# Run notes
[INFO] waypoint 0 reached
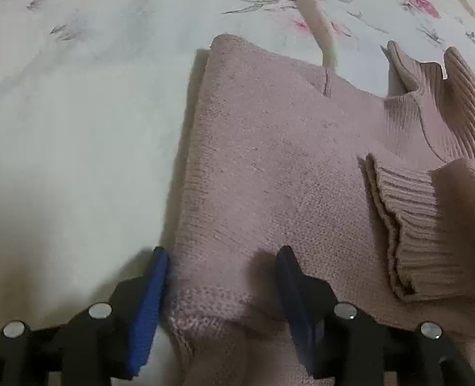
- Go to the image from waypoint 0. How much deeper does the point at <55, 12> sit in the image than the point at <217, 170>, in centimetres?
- 2.8 centimeters
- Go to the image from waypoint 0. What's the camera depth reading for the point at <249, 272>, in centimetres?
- 11.3 centimeters
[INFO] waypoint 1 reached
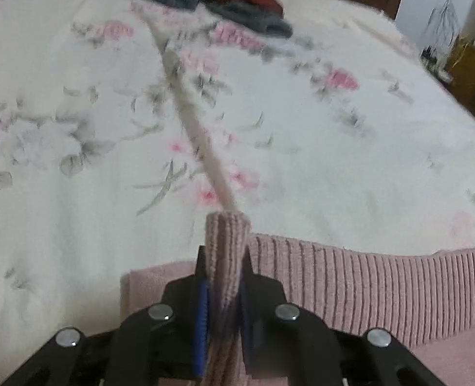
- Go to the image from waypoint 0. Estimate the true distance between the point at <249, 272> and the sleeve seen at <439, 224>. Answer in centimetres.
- 12.2 centimeters
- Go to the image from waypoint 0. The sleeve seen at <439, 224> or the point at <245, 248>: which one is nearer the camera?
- the point at <245, 248>
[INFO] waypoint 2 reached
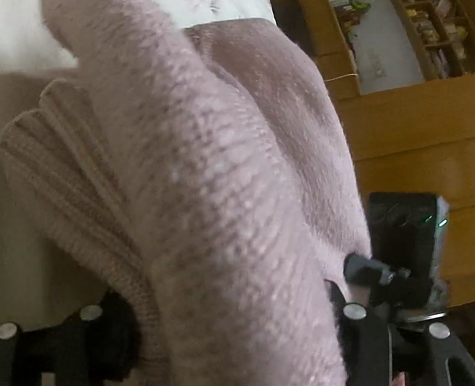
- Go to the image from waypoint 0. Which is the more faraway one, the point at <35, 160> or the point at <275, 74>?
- the point at <275, 74>
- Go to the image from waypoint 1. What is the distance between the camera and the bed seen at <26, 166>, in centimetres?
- 26.6 centimeters
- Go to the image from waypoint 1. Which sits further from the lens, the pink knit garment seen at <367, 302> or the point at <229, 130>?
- the point at <229, 130>
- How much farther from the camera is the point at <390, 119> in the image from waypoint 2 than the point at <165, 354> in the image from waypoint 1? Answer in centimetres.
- 147.9 centimeters
